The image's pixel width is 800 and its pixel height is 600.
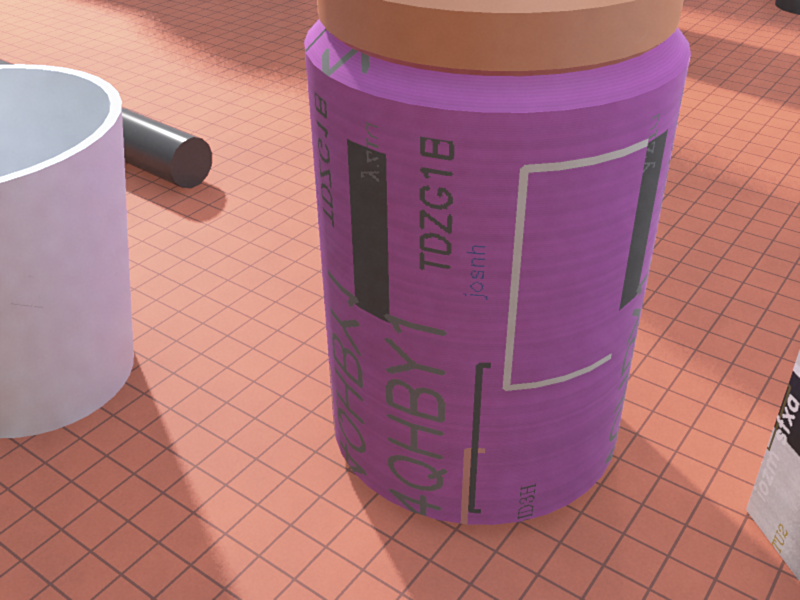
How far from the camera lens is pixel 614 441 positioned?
24.9 centimetres

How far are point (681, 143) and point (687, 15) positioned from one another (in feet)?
0.72

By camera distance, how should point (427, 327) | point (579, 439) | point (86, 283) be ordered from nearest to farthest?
point (427, 327) → point (579, 439) → point (86, 283)

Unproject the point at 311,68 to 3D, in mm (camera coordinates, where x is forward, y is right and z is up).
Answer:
(190, -20, 51)

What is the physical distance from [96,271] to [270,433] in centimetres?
7.3

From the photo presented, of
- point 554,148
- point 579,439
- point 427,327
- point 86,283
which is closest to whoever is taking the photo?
point 554,148

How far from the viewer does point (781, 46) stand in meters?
0.56

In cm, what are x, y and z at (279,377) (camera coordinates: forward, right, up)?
(29.5, -4.2, -2.7)

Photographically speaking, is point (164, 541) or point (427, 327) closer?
point (427, 327)

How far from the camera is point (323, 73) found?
0.18 m

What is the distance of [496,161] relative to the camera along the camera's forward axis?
0.17 meters

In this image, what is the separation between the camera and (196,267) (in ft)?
1.15

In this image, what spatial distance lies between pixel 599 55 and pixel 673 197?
24.6 centimetres

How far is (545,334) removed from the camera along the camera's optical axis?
0.20m

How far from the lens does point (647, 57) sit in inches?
6.91

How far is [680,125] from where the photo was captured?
0.46 m

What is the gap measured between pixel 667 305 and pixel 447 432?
14.6 centimetres

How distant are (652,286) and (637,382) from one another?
60mm

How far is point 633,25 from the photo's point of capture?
166mm

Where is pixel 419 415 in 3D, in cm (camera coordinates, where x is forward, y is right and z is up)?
(21.6, 0.5, -2.9)

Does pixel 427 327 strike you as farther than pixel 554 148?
Yes

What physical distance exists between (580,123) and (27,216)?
0.14 m

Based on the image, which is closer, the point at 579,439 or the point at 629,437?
the point at 579,439
